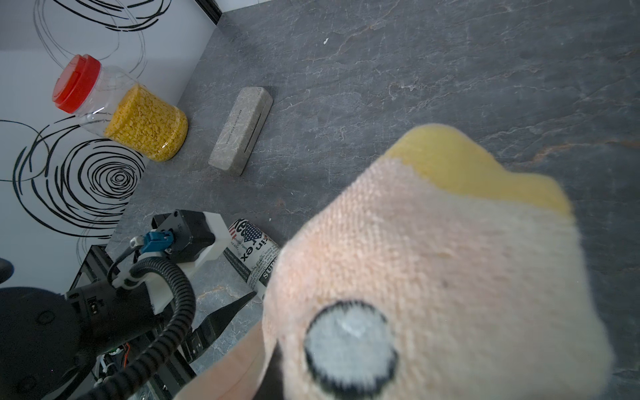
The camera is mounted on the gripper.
the point at (x=357, y=99) range from camera: 0.35 metres.
distant one of the point at (x=110, y=335), the point at (x=461, y=100): The point at (x=461, y=100).
the point at (x=518, y=69) z distance from camera: 0.26 metres.
the point at (x=230, y=185) camera range: 0.43 metres.
distance between the point at (x=518, y=69) and the point at (x=461, y=100): 0.06 metres.
